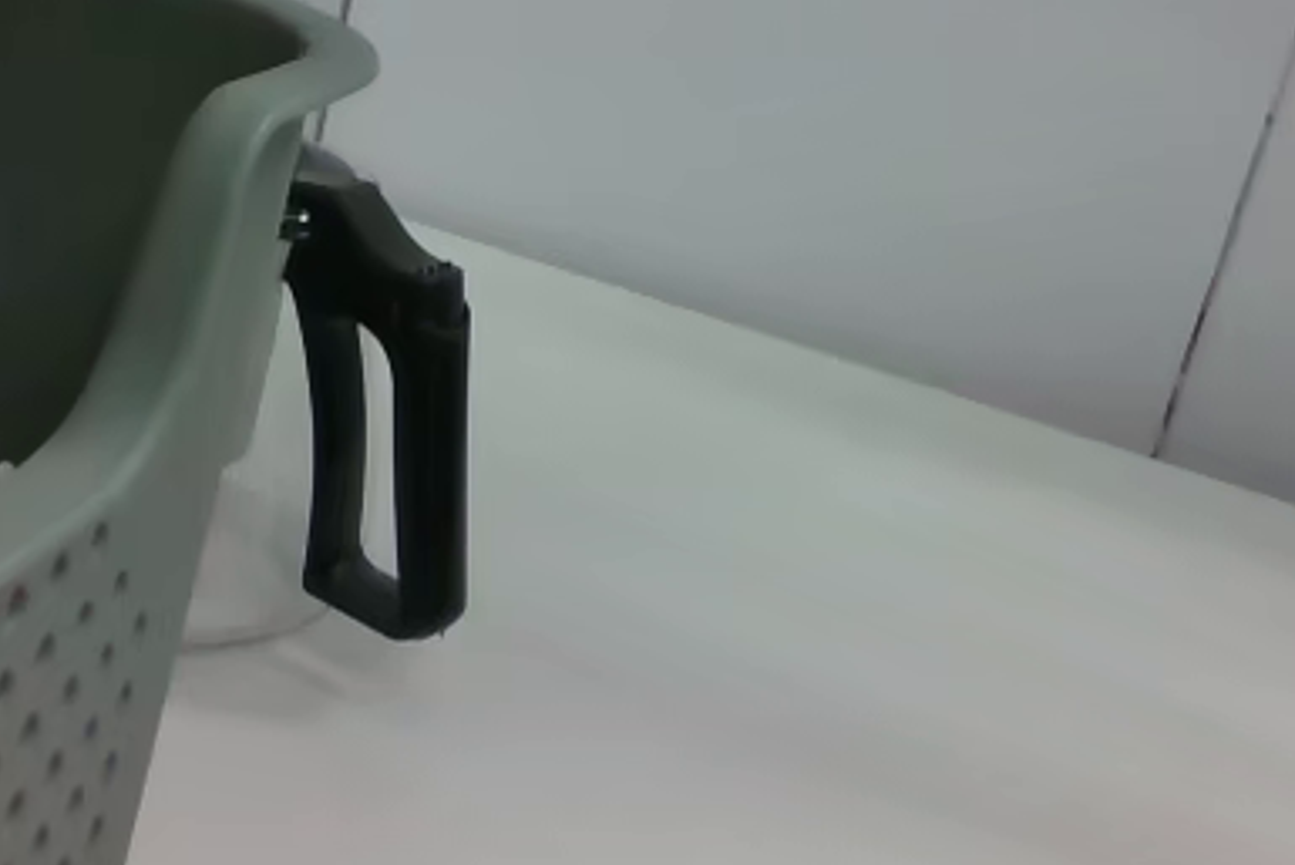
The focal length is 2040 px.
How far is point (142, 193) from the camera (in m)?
0.303
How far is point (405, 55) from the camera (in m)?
0.903
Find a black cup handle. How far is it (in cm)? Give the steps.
Pixel: (358, 270)
Edges: (378, 190), (378, 631)
Size in pixels = 631 - 190 = 441 px
True size ≈ 10.6 cm
Distance from the camera = focal length * true size / size in pixels = 2040 * 10.6 / 441 = 49.0 cm
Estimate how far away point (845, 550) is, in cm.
66.2
